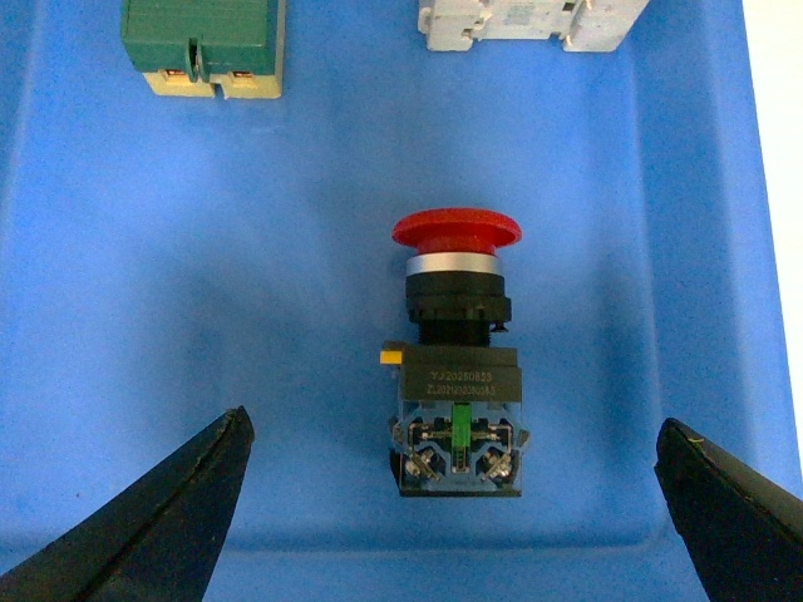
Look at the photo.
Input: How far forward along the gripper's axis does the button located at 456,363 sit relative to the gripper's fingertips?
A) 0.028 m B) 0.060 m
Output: A) 0.028 m
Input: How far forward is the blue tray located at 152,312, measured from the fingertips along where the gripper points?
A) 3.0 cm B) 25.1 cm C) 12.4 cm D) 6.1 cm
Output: D) 6.1 cm
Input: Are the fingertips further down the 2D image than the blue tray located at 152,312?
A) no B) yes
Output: B) yes
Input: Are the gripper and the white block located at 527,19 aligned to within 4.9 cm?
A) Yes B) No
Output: B) No
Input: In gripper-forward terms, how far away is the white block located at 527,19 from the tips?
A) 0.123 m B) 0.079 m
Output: A) 0.123 m
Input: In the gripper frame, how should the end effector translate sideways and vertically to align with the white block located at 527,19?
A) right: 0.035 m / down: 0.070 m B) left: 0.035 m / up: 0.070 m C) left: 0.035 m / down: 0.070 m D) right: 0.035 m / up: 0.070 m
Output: D) right: 0.035 m / up: 0.070 m
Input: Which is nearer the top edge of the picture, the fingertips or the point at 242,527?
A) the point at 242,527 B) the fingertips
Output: B) the fingertips
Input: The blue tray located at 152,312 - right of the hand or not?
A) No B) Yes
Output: A) No
